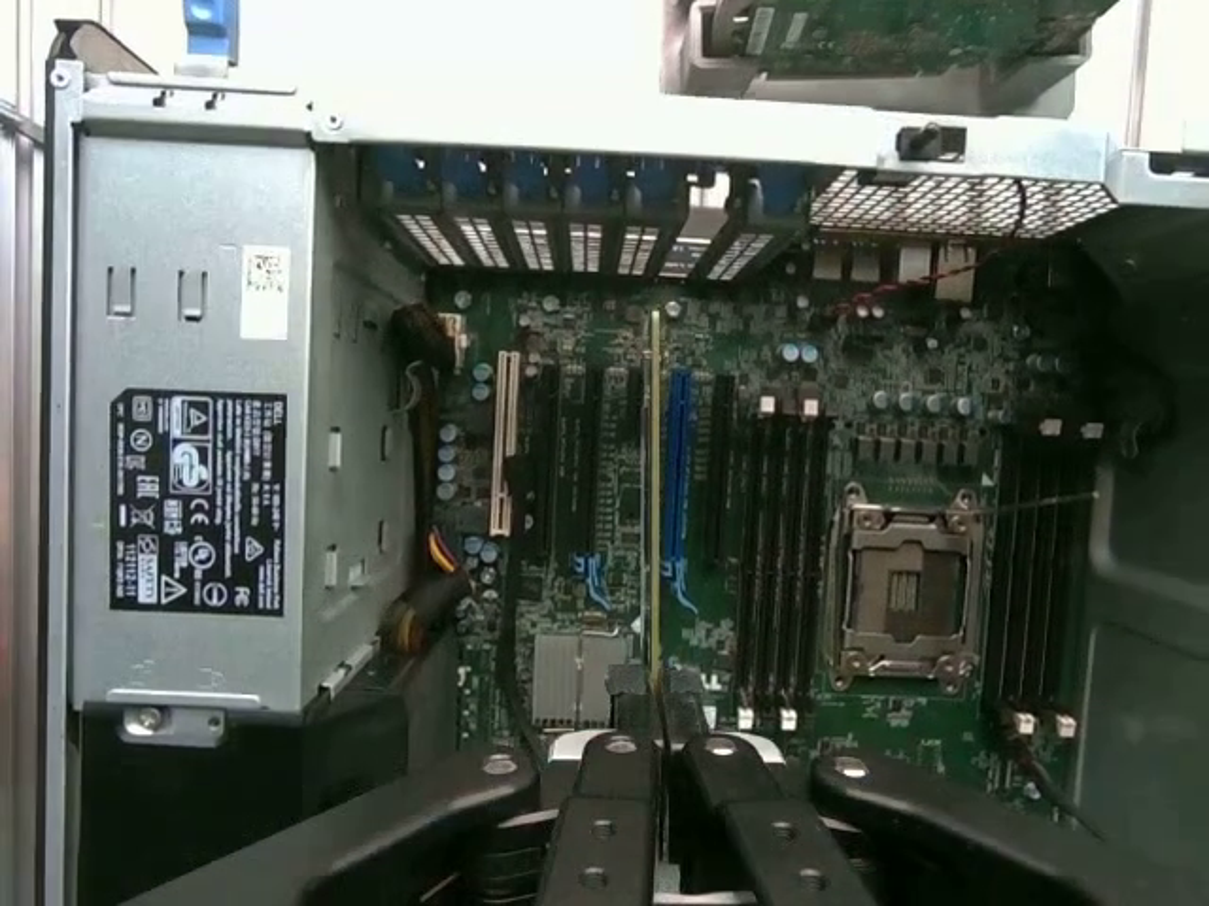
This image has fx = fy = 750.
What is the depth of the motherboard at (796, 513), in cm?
37.0
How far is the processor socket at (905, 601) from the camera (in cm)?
37.1
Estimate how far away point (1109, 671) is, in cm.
35.1
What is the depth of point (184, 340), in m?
0.21
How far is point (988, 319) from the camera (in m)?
0.36
